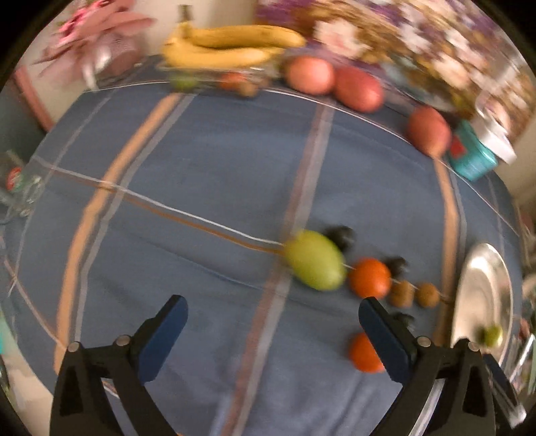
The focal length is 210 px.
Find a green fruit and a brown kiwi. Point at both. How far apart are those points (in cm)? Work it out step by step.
Green fruit: at (315, 259), depth ≈ 14.7 cm
Brown kiwi: at (427, 294), depth ≈ 15.8 cm
Offset across the image ≈ 13.3 cm
Depth offset = 15.8 − 14.7 = 1.1 cm
Distance = √(offset across the image² + depth offset²) = √(13.3² + 1.1²) = 13.3 cm
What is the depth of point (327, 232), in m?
0.185
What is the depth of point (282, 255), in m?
0.176
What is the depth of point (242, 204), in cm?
18.7
